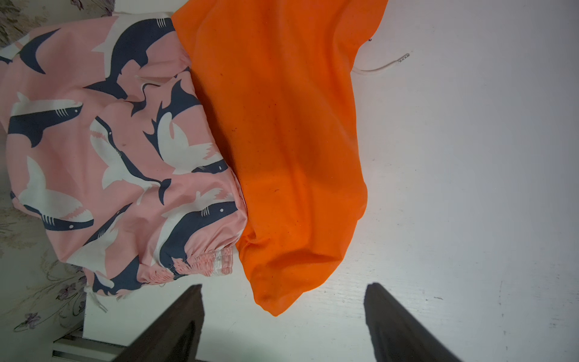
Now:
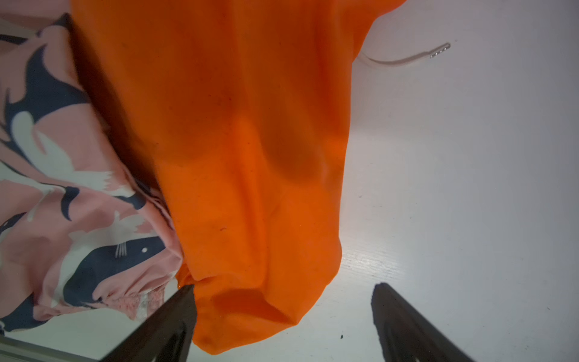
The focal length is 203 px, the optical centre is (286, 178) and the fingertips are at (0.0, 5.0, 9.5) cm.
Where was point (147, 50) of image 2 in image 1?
[232, 77]
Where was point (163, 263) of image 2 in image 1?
[232, 226]
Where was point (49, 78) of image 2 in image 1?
[183, 93]
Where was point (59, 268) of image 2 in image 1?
[158, 233]
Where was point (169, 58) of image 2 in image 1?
[243, 81]
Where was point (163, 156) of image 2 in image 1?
[239, 137]
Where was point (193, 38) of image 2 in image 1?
[254, 71]
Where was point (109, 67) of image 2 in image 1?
[211, 87]
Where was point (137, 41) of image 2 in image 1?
[227, 72]
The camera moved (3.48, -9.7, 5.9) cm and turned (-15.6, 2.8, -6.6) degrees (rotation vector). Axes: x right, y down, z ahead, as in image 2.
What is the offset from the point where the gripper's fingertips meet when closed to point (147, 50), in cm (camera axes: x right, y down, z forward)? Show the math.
In image 1: (232, 77)
Lens distortion: small
With the camera's turn undone = (232, 77) rotated by (15.6, -2.8, 6.6) degrees = (227, -16)
Disparity in x = 227 - 147 = 80 px
Pixels from centre = 227 - 286 = -59 px
Depth = (focal length · move right - pixels from centre · move ahead) / disparity = (203 · 3.48 - (-59) · 5.9) / 80 = (706.44 - (-348.1)) / 80 = 1054.54 / 80 = 13.2 cm
Right of the camera ≈ -9.1 cm
Down from the camera ≈ -7.9 cm
Offset = (right, down, depth) - fingertips = (-9.1, -7.9, 13.2) - (0.0, 5.0, 9.5) = (-9.1, -12.9, 3.7) cm
If I closed now, would that point be between the fingertips? no
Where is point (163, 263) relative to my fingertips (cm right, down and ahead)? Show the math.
In image 1: (232, 226)
Lens distortion: small
With the camera's turn undone = (232, 226) rotated by (15.6, -2.8, 6.6) degrees = (221, 163)
Disparity in y = 163 - 263 = -100 px
Pixels from centre = 163 - 178 = -15 px
Depth = (focal length · move down - pixels from centre · move ahead) / disparity = (203 · (-9.7) - (-15) · 5.9) / (-100) = (-1969.1 - (-88.5)) / (-100) = -1880.6 / (-100) = 18.8 cm
Right of the camera ≈ -11.4 cm
Down from the camera ≈ 7.4 cm
Offset = (right, down, depth) - fingertips = (-11.4, 7.4, 18.8) - (0.0, 5.0, 9.5) = (-11.4, 2.4, 9.3) cm
If I closed now, would that point be between the fingertips? no
